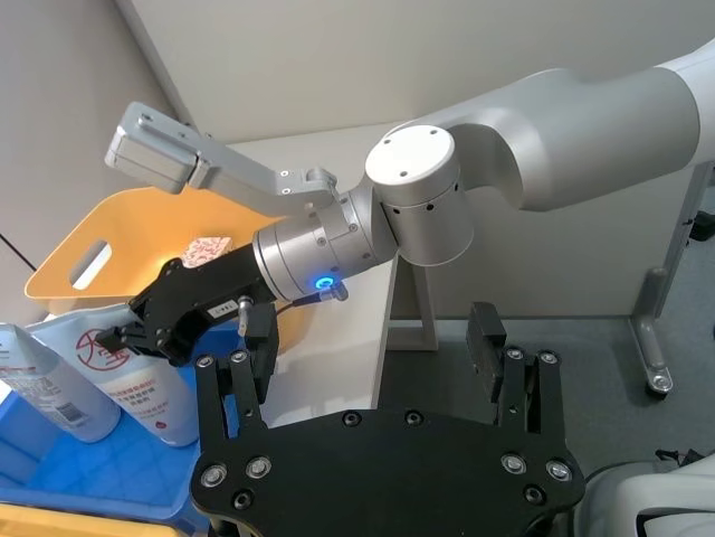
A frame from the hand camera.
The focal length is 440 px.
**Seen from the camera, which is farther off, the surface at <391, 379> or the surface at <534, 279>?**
surface at <391, 379>

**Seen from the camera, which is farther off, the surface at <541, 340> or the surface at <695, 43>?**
surface at <541, 340>

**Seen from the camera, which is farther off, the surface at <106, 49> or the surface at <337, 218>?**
surface at <106, 49>

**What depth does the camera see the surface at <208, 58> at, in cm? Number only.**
80.3

